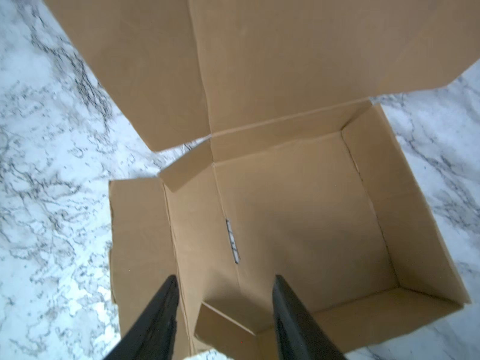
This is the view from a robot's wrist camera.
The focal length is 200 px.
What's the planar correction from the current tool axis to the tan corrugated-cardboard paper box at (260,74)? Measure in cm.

Right by 1.7 cm and up by 8.4 cm

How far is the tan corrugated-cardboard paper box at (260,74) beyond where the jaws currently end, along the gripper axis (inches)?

2.5 in

